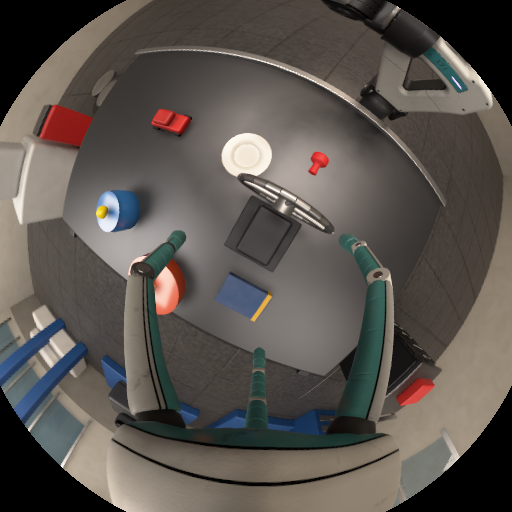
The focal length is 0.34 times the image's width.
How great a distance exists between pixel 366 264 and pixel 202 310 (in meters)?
0.478

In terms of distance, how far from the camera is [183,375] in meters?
1.732

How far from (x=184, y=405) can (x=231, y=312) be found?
9.689ft

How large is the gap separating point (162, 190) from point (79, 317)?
3.249 meters

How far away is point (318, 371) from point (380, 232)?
1.793 ft

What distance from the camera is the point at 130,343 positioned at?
1.70 inches

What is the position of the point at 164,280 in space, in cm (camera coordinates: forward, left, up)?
(41.0, 24.1, -6.5)

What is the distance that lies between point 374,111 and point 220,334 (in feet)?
2.823

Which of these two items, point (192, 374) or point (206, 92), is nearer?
point (206, 92)

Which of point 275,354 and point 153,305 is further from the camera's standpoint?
point 275,354

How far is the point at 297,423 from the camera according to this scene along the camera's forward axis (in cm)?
186.8

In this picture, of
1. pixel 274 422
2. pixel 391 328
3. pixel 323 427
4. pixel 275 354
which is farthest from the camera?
pixel 274 422

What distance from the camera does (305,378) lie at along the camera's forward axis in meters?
1.646

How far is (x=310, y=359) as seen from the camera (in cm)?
52.1

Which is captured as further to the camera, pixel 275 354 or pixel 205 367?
pixel 205 367

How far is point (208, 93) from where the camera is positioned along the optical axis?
12.59 inches

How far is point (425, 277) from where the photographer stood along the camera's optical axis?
127.4cm

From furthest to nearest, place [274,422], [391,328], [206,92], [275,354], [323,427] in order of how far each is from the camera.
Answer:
[274,422] → [323,427] → [275,354] → [206,92] → [391,328]

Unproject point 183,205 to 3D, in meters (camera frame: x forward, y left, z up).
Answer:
(0.407, 0.187, 0.130)

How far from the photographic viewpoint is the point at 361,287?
17.48 inches

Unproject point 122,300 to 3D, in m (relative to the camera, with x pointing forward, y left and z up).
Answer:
(1.481, 1.486, -0.495)

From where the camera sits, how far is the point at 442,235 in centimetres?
114.1

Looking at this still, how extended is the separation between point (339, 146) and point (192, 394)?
3.013 m
